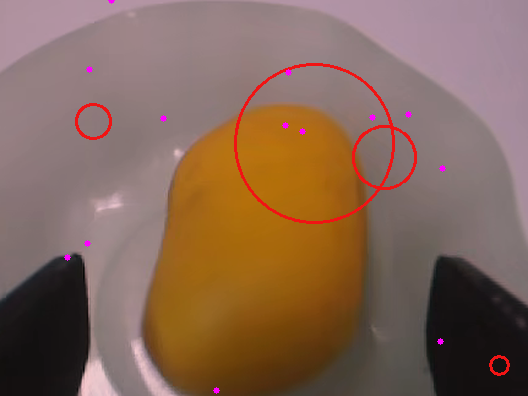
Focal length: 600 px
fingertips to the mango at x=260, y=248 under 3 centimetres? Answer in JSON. {"estimate": false}
